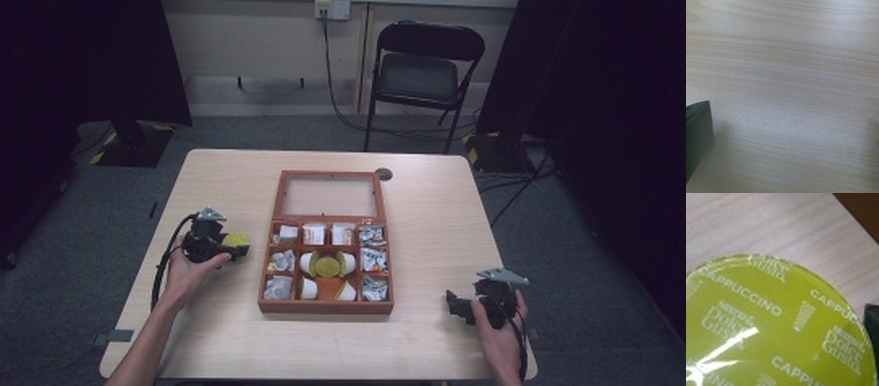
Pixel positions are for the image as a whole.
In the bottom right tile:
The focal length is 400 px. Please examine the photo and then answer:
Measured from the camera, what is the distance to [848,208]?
6.41 inches

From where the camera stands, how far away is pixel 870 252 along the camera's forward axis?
157 millimetres

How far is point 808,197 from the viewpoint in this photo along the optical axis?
6.39 inches

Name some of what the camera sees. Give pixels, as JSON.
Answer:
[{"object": "round capsule", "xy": [760, 368]}]

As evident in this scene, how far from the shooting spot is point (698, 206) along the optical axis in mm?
148

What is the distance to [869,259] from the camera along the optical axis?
0.155 m

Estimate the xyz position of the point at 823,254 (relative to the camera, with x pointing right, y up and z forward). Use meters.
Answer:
(0.014, 0.013, 0.152)

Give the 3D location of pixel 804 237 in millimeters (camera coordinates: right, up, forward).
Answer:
(8, 19, 153)

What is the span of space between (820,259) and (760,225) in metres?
0.026

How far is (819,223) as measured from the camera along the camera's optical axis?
0.517 feet

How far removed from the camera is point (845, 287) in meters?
0.147

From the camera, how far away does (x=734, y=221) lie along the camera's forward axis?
149 millimetres
